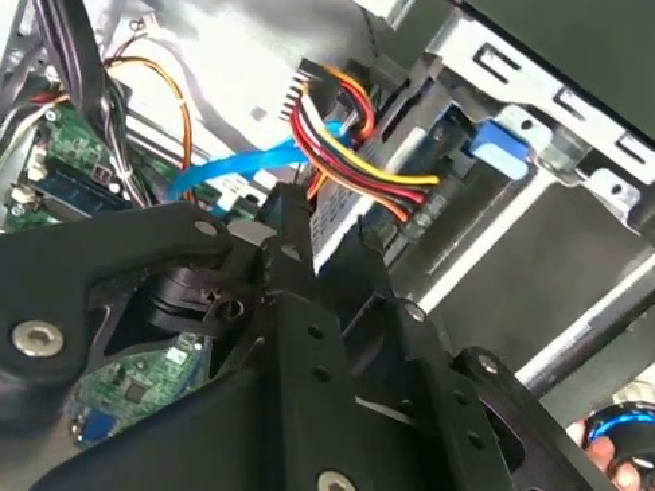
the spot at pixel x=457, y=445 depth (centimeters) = 8.1
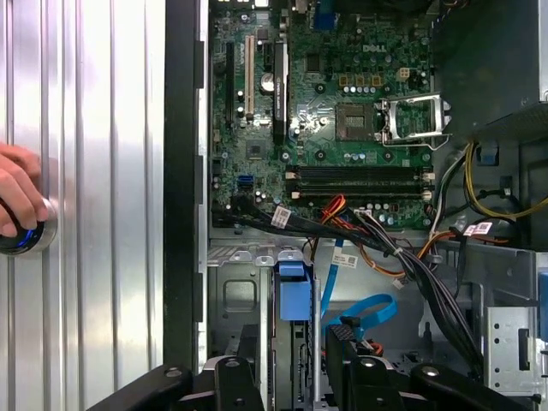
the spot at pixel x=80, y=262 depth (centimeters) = 38.8
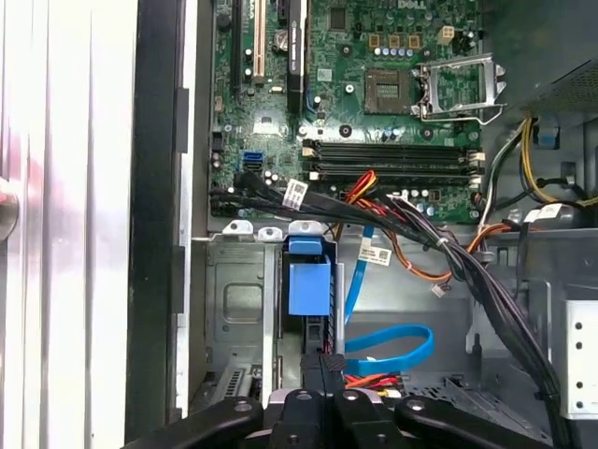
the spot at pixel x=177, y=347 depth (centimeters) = 17.5
